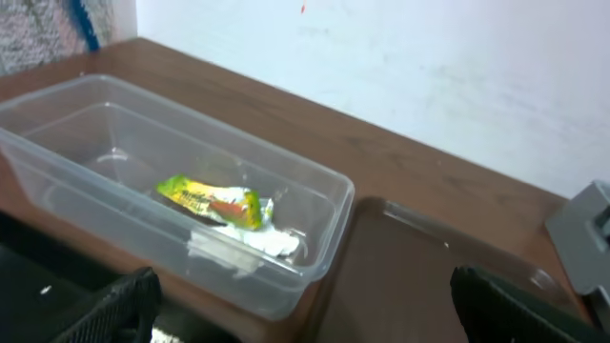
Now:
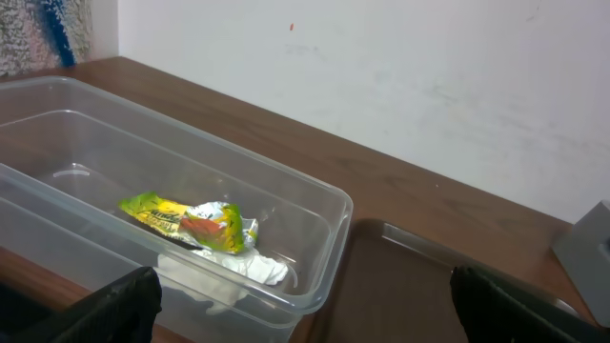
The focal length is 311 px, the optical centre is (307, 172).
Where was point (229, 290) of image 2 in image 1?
[250, 260]
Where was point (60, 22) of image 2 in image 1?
[84, 8]
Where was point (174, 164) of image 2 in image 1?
[200, 151]
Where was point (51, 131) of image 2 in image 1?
[93, 122]
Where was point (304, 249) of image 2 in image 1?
[313, 225]
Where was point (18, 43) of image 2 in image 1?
[50, 32]
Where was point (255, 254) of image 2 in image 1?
[271, 230]
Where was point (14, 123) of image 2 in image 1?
[65, 118]
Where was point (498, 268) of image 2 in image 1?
[489, 241]
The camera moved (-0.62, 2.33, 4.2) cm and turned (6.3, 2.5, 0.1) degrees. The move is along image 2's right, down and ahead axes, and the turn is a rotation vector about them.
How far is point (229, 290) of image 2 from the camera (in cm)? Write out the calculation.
Same point in image 1: (250, 260)
Lens distortion: small
Corrected for the turn = (250, 260) rotated by (-6.3, -2.5, -0.1) degrees = (234, 299)
Parallax in y = 299 - 290 = 9 px, too small to triangulate
Depth by eye ~ 17.8 cm
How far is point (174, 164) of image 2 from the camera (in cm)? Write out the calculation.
Same point in image 1: (200, 151)
Lens distortion: small
Corrected for the turn = (200, 151) rotated by (-6.3, -2.5, -0.1) degrees = (185, 185)
Parallax in y = 185 - 164 = 21 px
Pixels from centre = 185 - 172 = 13 px
Depth = (focal length * move down - pixels from centre * move ahead) / parallax = (311 * 2.33 - 13 * 4.2) / 21 = (724.63 - 54.6) / 21 = 670.03 / 21 = 31.9 cm
